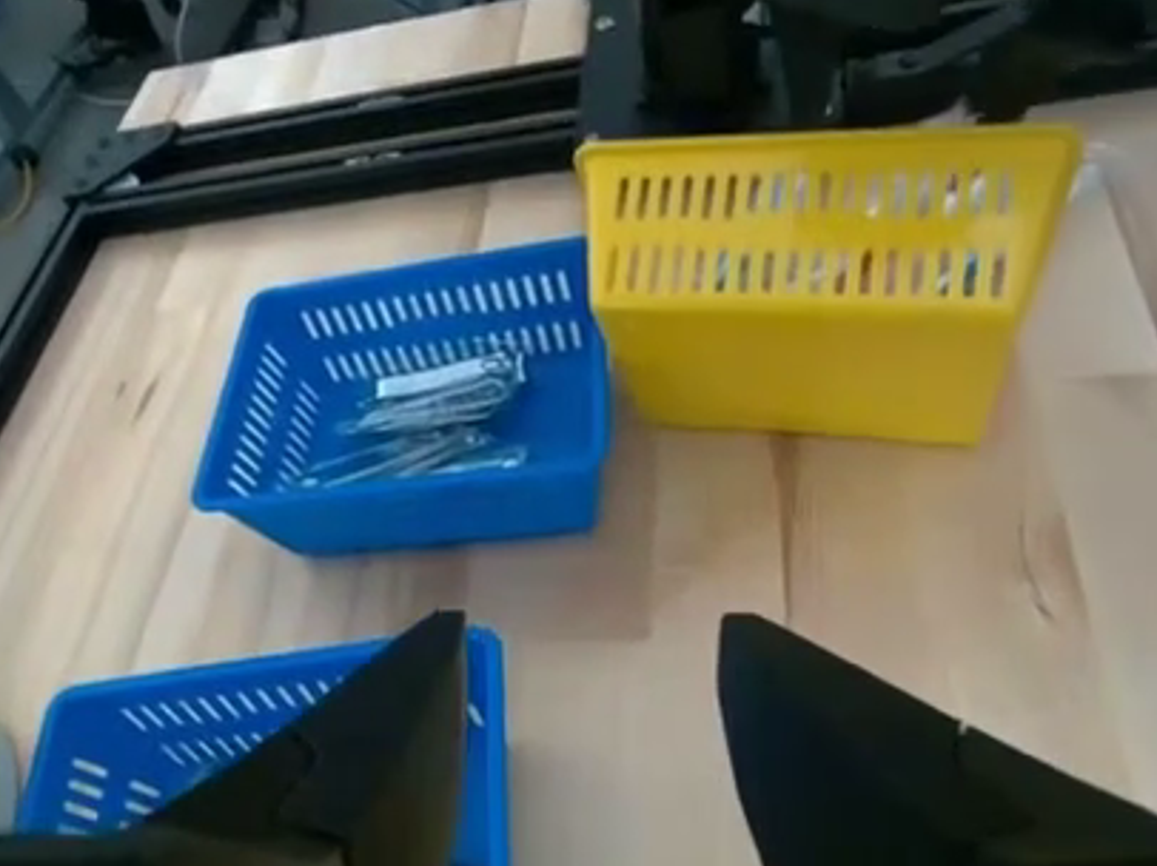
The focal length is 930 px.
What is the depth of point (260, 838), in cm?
5.9
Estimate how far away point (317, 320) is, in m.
0.393
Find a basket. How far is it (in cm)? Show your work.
Position in the image: (813, 263)
Opposite edges: (590, 300), (1035, 282)
Apparent size = sqrt((1035 - 590)^2 + (300 - 282)^2) = 445 px
True size: about 13.5 cm
Depth = focal length * true size / apparent size = 930 * 13.5 / 445 = 28.2 cm
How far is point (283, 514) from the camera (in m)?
0.336
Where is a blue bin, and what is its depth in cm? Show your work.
Position in the image: (346, 331)
Opposite edges: (385, 271), (412, 546)
Apparent size = sqrt((412 - 385)^2 + (546 - 271)^2) = 276 px
True size: about 11.5 cm
Depth = focal length * true size / apparent size = 930 * 11.5 / 276 = 38.8 cm
